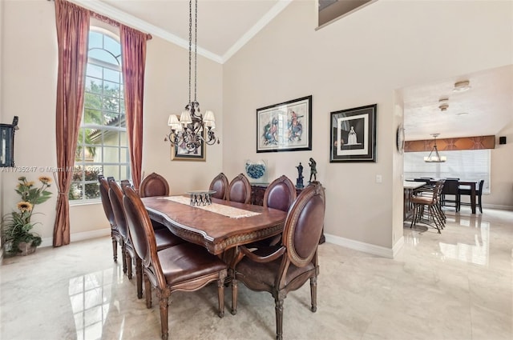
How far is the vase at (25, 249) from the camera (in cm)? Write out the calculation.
Endpoints: (17, 247), (37, 247)
Physical span ≈ 26.3 cm
Span in pixels = 37 - 17 = 20 px
Focal length ≈ 230 px
Distance from the camera = focal length * physical span / span in pixels = 230 * 26.3 / 20 = 302.4 cm
